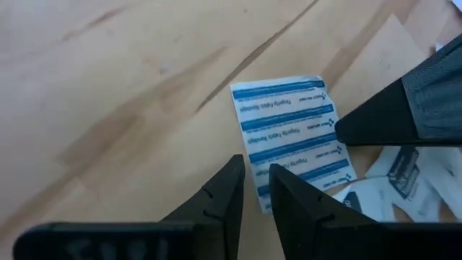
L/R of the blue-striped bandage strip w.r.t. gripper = right
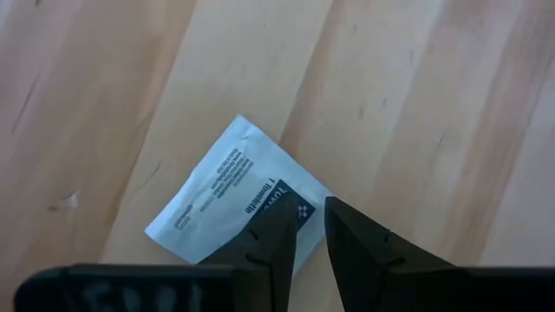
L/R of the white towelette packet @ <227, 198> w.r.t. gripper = left
